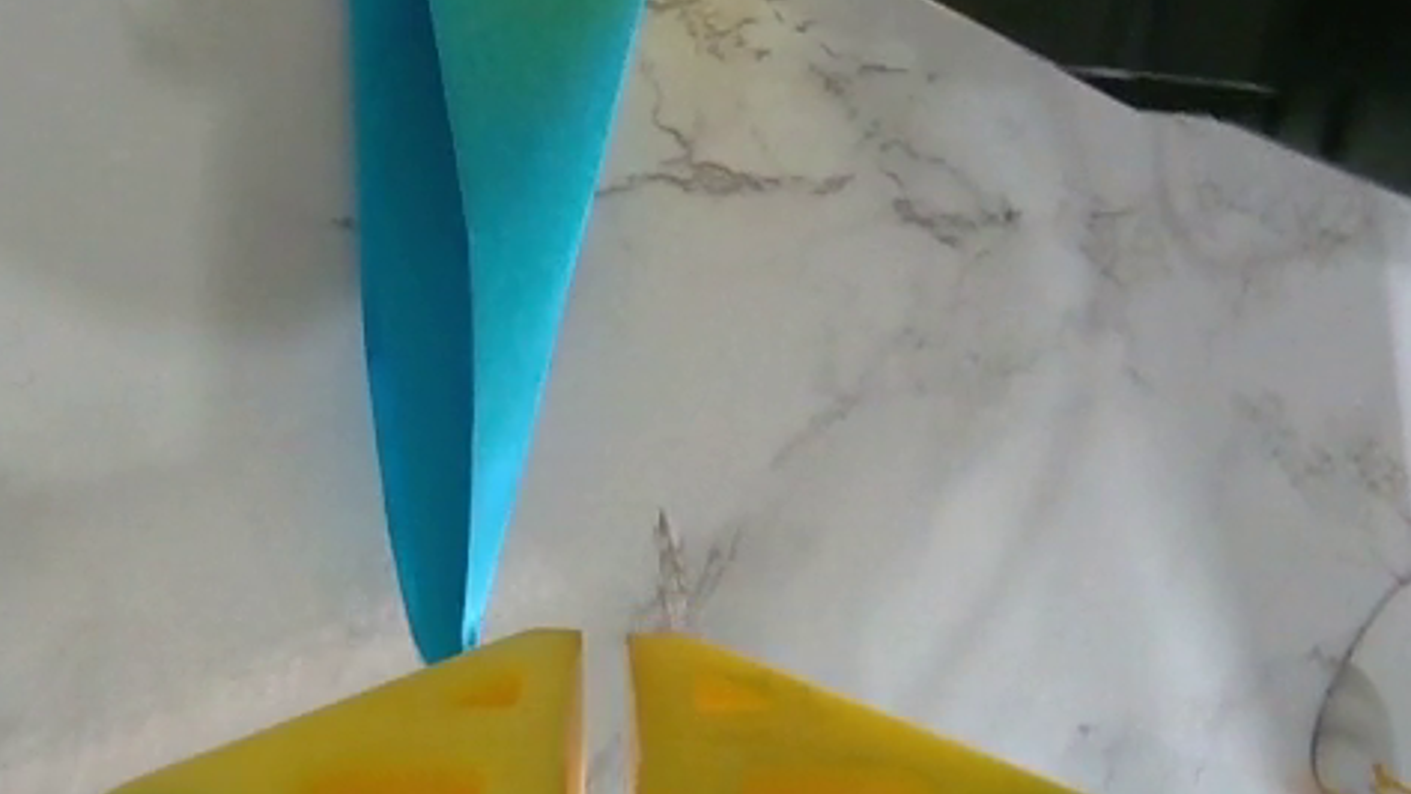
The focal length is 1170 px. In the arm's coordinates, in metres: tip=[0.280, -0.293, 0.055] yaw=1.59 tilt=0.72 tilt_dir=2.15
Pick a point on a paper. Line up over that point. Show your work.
Paper: at (484, 126)
Where the gripper would land: (452, 593)
Error right in the image ≈ 0.008 m
Error up in the image ≈ 0.046 m
Image right, in the arm's axes = (cos(yaw), sin(yaw)) = (cos(1.59), sin(1.59)) = (-0.019, 1.000)
Image up, in the arm's axes = (-sin(yaw), cos(yaw)) = (-1.000, -0.019)
Move = error right × image right + error up × image up = 0.008 × (-0.019, 1.000) + 0.046 × (-1.000, -0.019) = (-0.046, 0.007) m
Goal = tip + move = (0.280, -0.293) + (-0.046, 0.007) = (0.234, -0.286) m
Length of the move = √((-0.046)² + 0.007²) = 0.047 m
Lined up already (within 0.02 m)? 0.047 ≥ 0.02, so no
